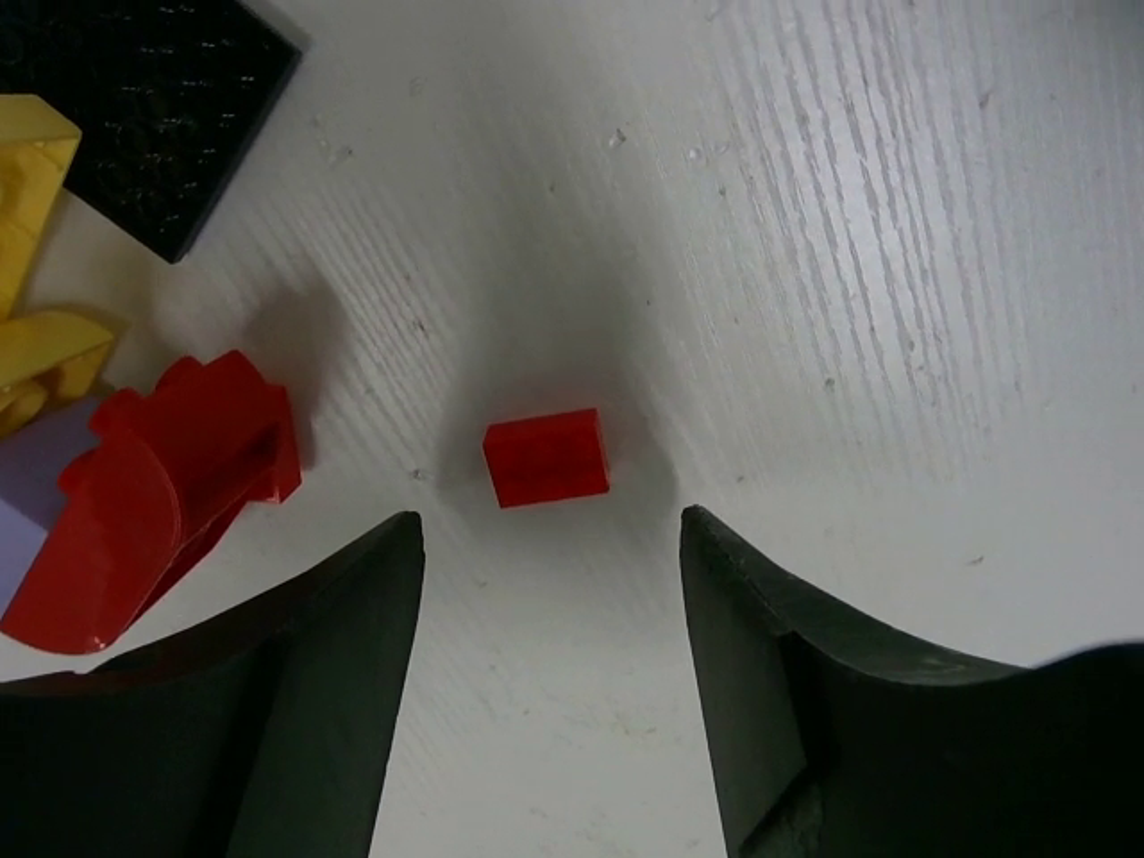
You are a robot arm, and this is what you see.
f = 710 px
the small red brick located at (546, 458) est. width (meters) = 0.024
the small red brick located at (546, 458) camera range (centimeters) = 14.7
